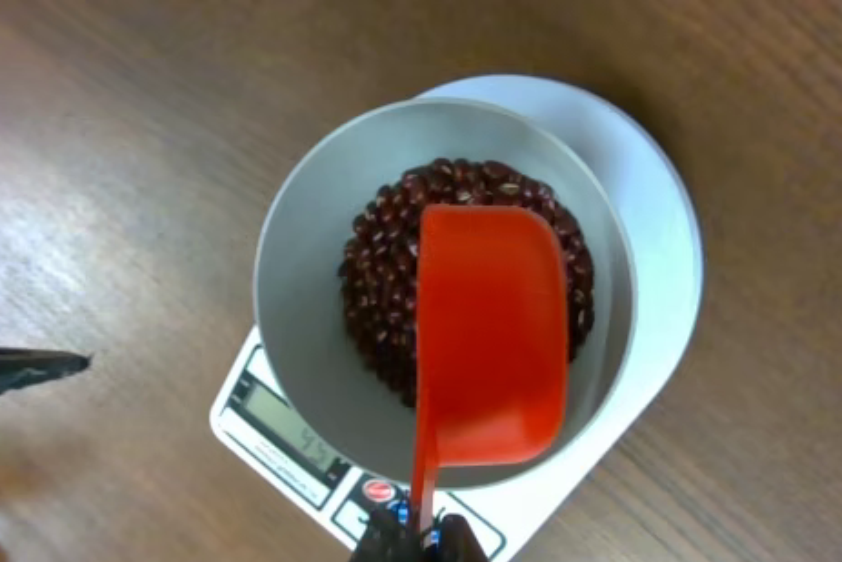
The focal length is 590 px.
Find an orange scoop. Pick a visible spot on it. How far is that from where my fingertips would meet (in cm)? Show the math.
Where the fingertips would meet: at (428, 543), depth: about 9.5 cm
Orange scoop: at (493, 310), depth: about 10.9 cm
Ahead = object depth - fingertip depth = 10.9 - 9.5 = 1.4 cm
Right of the fingertips: about 1.2 cm
Down from the fingertips: about -3.8 cm
Distance = sqrt(ahead^2 + right^2 + down^2) = sqrt(1.4^2 + 1.2^2 + (-3.8)^2) = 4.2 cm
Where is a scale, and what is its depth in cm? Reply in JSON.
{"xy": [335, 491], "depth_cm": 27.8}
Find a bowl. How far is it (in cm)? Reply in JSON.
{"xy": [417, 130], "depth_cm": 18.8}
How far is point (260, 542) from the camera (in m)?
0.314
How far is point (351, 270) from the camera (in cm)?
22.8
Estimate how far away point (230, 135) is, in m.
0.284
